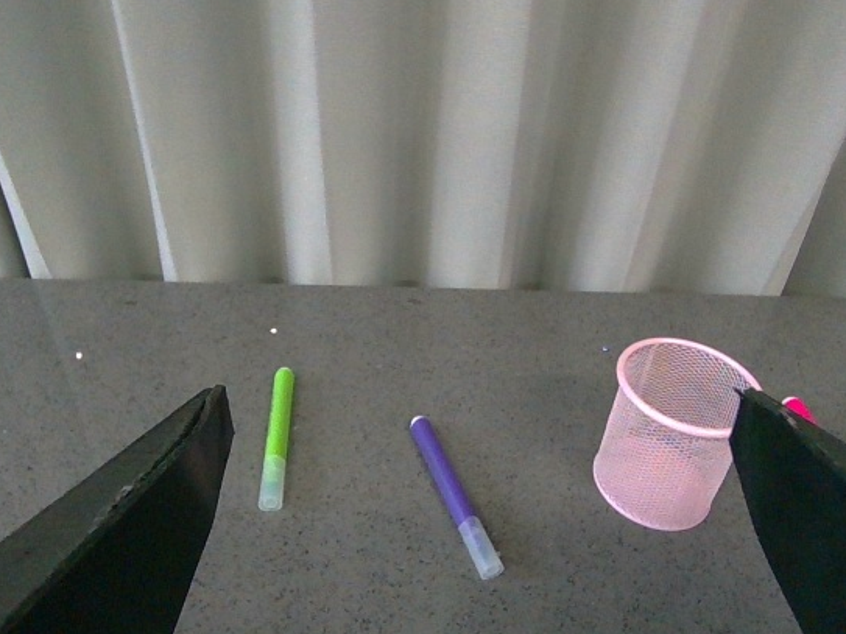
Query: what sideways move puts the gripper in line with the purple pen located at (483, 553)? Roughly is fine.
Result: right 3 centimetres
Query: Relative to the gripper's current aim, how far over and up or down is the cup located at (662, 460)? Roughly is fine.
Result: right 14 centimetres, down 21 centimetres
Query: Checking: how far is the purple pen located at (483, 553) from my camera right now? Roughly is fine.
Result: 38 centimetres
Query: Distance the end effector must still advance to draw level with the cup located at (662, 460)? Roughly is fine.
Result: 19 centimetres
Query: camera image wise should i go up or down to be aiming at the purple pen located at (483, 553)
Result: down
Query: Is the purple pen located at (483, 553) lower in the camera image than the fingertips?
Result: yes
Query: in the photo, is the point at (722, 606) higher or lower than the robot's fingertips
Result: lower
